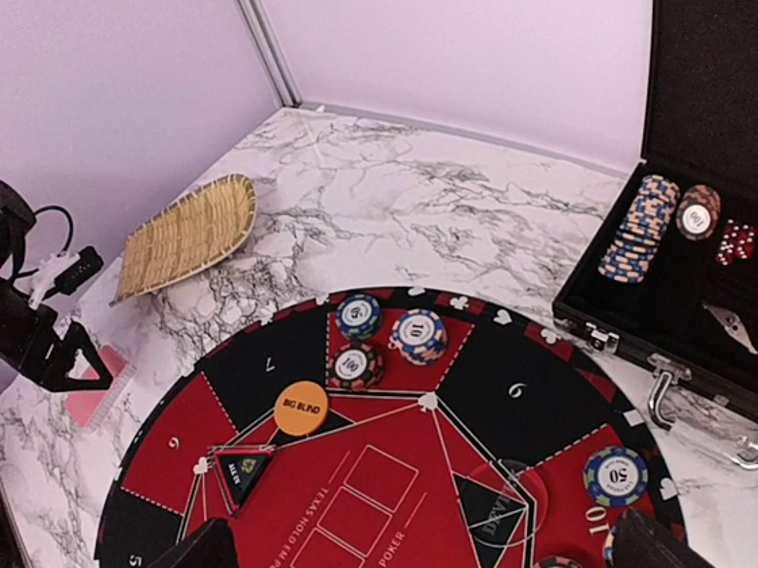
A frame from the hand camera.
**Question:** Turning the photo 90 degrees so its right edge becomes the bottom, would the orange disc be above or below the gripper?
(A) above
(B) below
**Answer:** A

**Question:** Holding the gripper still, which way must the orange disc be shifted, left or right as the camera sees it, to end up at the gripper?
(A) left
(B) right
**Answer:** B

